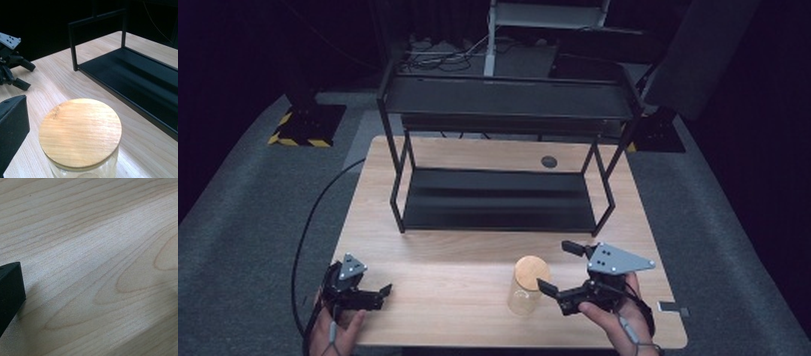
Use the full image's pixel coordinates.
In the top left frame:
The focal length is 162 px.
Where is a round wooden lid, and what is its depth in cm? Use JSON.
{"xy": [80, 131], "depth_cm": 12.9}
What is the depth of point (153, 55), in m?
0.530
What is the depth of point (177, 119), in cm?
30.3
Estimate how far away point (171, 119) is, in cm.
30.3
